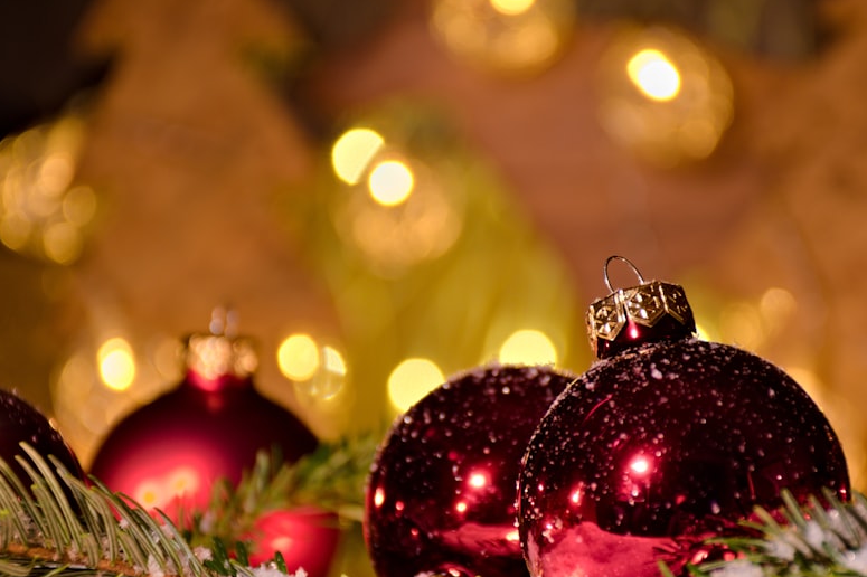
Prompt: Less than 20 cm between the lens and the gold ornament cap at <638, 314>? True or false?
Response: false

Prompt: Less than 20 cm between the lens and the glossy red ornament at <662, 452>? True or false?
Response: false

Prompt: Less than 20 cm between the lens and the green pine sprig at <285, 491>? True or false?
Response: false

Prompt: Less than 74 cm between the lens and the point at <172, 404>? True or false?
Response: true

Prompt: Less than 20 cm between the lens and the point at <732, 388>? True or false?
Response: false

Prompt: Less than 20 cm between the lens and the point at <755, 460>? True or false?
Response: false

